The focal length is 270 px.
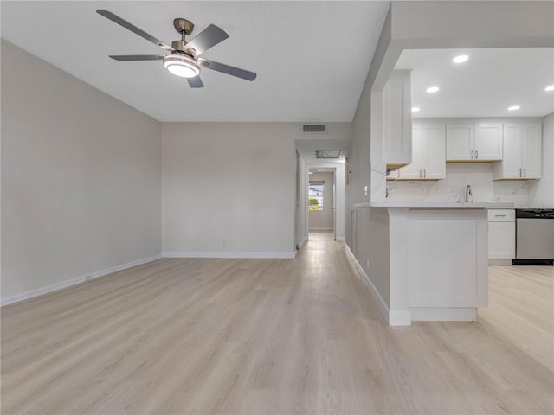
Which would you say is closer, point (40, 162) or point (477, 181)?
point (40, 162)

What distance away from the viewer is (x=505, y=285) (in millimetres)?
3322

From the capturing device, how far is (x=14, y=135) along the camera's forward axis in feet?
8.91

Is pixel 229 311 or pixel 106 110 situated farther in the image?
pixel 106 110

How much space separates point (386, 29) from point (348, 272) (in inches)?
117

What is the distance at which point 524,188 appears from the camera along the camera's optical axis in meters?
4.98

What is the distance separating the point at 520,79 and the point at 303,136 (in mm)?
3118

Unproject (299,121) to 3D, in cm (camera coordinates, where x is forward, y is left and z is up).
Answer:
(520, -43, 163)

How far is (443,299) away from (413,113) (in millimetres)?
3477

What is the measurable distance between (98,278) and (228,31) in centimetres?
340

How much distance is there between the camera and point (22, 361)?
1.65 m

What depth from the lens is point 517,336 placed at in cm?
198

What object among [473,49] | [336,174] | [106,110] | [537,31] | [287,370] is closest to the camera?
[287,370]

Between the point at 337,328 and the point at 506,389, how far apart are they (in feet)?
3.32

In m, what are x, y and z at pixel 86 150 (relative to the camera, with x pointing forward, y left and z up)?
(3.59, 2.48, 0.74)

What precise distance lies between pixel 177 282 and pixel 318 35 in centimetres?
317

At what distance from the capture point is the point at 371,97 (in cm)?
303

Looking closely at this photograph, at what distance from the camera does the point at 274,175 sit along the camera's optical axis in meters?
5.29

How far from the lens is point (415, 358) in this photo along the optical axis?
5.53ft

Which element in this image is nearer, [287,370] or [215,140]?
[287,370]

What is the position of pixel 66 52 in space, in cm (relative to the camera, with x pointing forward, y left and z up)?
(289, 222, 163)

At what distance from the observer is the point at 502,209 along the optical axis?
447 centimetres

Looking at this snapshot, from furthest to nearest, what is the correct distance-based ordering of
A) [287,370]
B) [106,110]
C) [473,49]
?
[106,110] > [473,49] > [287,370]
